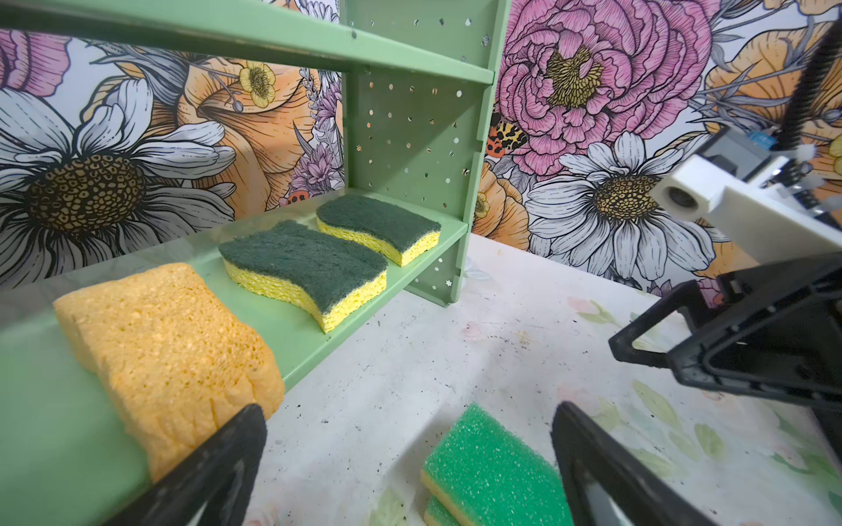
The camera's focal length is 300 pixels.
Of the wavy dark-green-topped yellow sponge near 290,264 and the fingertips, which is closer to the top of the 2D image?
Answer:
The wavy dark-green-topped yellow sponge near 290,264 is nearer the top of the 2D image than the fingertips.
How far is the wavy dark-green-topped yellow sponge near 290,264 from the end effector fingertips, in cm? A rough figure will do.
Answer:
Something like 14 centimetres.
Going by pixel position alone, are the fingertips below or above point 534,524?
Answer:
The fingertips appear above point 534,524 in the picture.
